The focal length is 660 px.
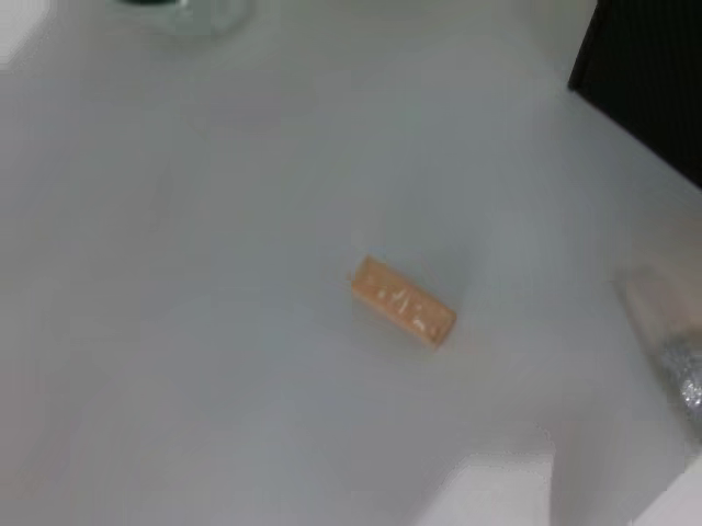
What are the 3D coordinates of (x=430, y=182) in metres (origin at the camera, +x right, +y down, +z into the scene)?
(0.024, -0.028, 0.222)

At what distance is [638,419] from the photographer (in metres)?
0.201

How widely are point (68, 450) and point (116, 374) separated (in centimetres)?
2.9

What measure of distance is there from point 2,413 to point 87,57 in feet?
0.429

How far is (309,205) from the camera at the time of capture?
227mm

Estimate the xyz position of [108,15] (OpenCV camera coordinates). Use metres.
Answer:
(-0.093, -0.092, 0.249)

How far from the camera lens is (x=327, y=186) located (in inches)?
8.94

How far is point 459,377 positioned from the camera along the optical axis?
0.211m

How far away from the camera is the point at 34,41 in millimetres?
252

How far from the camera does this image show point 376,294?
0.201 m

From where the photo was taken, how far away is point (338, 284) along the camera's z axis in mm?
221

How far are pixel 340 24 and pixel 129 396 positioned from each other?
0.485 feet

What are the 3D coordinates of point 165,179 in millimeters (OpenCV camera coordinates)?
(-68, -30, 236)

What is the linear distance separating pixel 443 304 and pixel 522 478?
5.8 cm

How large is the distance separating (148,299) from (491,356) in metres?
0.117

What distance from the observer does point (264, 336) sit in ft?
0.726

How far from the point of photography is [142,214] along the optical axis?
23.5cm

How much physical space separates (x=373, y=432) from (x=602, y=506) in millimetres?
71
